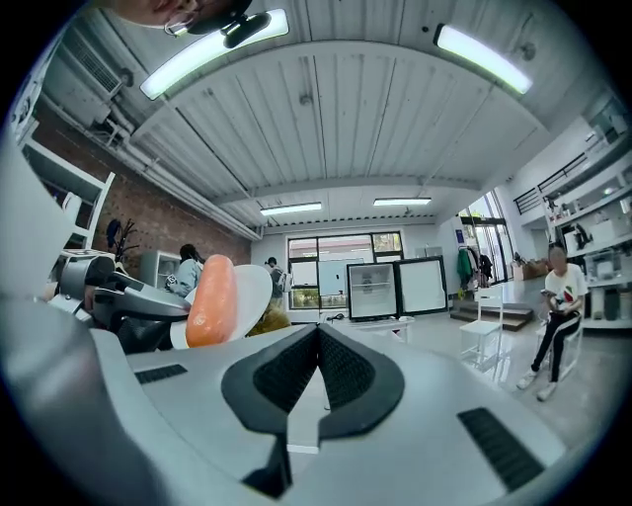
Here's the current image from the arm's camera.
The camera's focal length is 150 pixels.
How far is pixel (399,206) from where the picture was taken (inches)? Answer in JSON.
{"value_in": 131.5}
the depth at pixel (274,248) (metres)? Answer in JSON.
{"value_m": 4.356}
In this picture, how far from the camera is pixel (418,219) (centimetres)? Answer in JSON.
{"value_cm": 392.6}
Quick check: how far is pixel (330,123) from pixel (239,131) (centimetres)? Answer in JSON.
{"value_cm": 108.1}
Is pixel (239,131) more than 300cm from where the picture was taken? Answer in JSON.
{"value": false}
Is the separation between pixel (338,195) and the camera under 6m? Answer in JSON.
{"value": true}
